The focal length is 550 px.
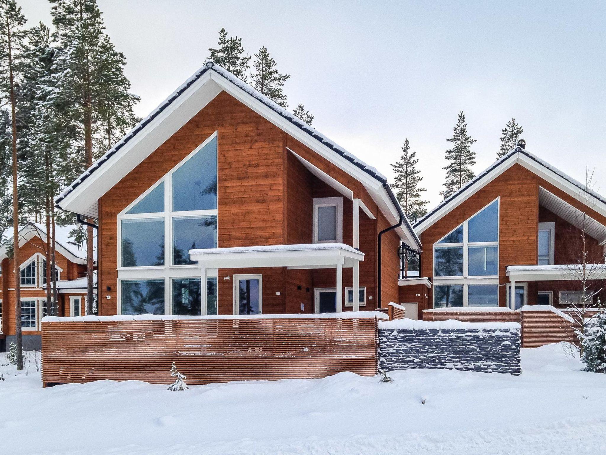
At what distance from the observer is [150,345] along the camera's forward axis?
1220 centimetres

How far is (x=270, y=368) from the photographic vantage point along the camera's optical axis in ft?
37.8

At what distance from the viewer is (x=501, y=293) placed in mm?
20656

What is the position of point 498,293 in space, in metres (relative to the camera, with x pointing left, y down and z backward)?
(-7.33, 2.48, -20.69)

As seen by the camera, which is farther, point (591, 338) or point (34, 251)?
point (34, 251)

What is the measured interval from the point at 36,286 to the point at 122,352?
17317mm

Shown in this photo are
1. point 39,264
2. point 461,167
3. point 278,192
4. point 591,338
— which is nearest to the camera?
point 591,338

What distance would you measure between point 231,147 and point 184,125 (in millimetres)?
1517

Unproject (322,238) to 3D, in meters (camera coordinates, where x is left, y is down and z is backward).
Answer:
(-0.54, 0.31, -15.58)

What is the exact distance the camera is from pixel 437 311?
20.2m

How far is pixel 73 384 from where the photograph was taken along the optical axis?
12445 millimetres

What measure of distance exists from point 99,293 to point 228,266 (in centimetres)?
414

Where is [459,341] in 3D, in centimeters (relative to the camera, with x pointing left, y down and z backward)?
(-311, 226, -1093)

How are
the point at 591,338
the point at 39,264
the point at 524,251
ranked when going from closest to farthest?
the point at 591,338
the point at 524,251
the point at 39,264

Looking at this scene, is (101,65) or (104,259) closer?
(104,259)

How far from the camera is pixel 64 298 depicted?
87.6 feet

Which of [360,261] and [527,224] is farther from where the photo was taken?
[527,224]

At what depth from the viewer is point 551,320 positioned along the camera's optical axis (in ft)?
54.5

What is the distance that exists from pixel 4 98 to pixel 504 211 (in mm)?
19839

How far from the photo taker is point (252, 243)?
44.5 ft

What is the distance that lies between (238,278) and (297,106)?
2607cm

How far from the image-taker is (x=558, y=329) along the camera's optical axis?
1655cm

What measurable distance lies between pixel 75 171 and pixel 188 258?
10.5 meters
